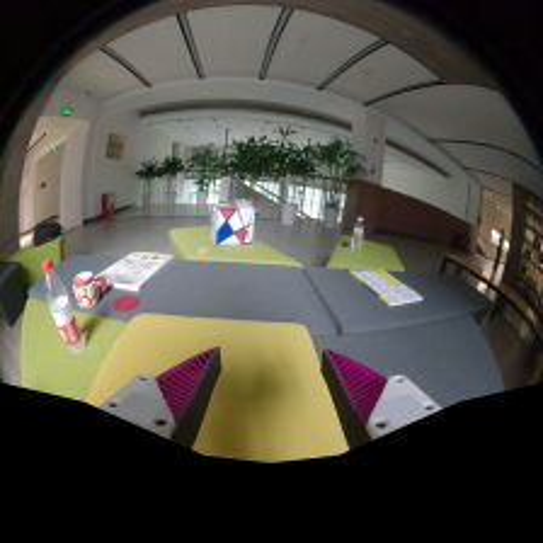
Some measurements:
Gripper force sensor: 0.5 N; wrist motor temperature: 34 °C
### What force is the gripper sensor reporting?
0.5 N

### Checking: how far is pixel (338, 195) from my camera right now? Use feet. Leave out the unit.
14.8

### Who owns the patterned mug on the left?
The photo can't tell me who owns the mug.

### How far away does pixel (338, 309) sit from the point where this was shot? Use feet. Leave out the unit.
2.2

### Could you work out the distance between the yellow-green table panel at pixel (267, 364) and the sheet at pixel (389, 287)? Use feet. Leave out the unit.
2.3

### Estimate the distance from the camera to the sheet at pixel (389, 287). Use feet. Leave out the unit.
2.7

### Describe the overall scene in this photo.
A gripper with two magenta-ribbed fingers reaches over padded-looking yellow, green and grey surfaces in a spacious indoor hall. Bottles, a patterned mug and printed papers rest on the surfaces, along with a colourful geometric-patterned item. Tall green plants line the background beneath a pale ceiling with dark strips.

